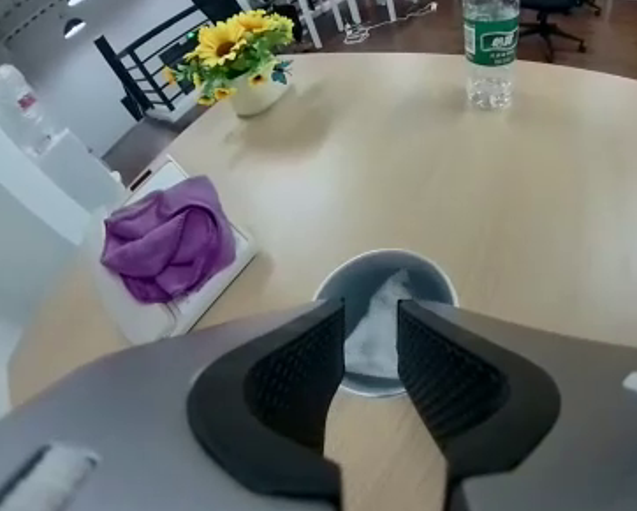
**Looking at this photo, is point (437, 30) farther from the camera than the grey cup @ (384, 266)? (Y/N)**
Y

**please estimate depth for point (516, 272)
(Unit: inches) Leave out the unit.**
7.0

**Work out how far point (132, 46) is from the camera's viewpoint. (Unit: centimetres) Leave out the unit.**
183.0

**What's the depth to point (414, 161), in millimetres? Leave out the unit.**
263

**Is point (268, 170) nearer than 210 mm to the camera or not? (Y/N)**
N

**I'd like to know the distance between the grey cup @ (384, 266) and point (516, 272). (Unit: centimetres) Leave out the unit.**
12.1

